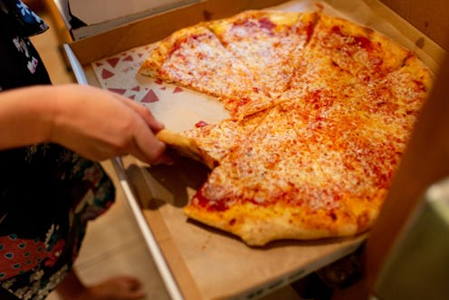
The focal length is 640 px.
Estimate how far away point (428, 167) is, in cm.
50.9
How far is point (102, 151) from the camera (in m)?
0.671
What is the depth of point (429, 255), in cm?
51.2
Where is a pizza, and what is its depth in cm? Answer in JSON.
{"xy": [294, 121], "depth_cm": 85.9}
